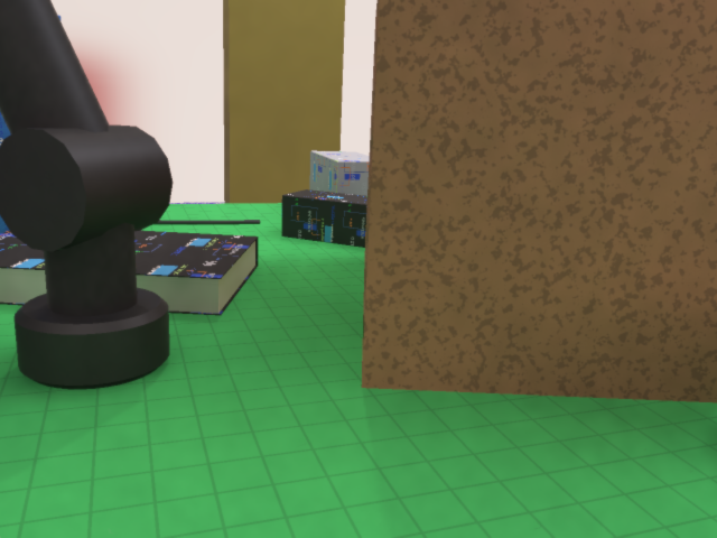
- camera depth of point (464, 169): 333 millimetres
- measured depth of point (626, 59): 319 millimetres
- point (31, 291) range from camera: 471 millimetres
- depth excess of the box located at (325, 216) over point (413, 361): 344 millimetres
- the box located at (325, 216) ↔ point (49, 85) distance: 388 millimetres
